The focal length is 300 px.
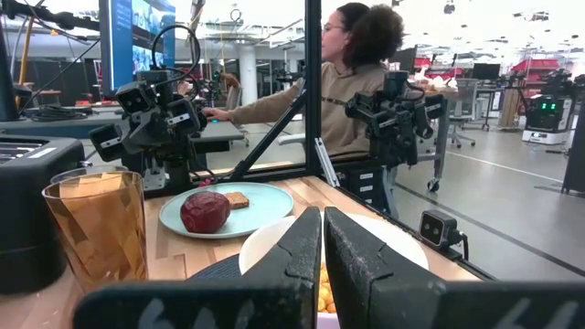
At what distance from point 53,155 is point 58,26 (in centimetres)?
101.0

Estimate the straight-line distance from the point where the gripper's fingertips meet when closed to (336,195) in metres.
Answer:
0.60

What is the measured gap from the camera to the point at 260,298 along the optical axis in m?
0.04

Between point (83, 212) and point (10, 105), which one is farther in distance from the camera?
point (10, 105)

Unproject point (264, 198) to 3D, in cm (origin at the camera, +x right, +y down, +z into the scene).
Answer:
(-6.8, 7.1, 66.5)

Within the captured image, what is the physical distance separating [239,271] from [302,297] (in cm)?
41.0

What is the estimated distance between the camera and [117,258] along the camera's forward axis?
1.006ft

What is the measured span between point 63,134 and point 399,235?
43.17 inches

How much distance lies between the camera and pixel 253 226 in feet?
1.78

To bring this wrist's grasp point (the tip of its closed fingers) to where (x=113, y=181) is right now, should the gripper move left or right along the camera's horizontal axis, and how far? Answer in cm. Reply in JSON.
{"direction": "left", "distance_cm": 22.9}

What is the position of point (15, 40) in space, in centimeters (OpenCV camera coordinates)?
(-96.3, -43.7, 101.4)

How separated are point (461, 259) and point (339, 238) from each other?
451 mm

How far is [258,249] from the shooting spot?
327 millimetres

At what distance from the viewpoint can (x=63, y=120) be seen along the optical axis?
991 mm

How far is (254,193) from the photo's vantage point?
0.69m

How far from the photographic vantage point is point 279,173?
0.82 metres

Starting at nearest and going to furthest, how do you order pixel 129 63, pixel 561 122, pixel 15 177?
1. pixel 15 177
2. pixel 129 63
3. pixel 561 122

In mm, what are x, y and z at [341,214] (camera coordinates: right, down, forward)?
(15, 15, 95)

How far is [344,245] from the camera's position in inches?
2.98

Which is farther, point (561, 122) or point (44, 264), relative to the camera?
point (561, 122)

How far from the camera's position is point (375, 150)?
3.039 feet

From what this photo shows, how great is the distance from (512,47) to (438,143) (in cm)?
324.4

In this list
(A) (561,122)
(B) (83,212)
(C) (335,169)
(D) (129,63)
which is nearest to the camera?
(B) (83,212)

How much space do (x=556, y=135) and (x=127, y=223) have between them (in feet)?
18.56

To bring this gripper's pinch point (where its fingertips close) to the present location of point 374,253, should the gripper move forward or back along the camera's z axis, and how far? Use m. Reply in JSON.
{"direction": "back", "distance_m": 0.040}

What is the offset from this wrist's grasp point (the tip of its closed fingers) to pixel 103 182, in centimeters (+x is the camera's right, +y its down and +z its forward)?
(-23.9, -0.1, 24.1)

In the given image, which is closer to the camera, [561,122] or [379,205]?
[379,205]
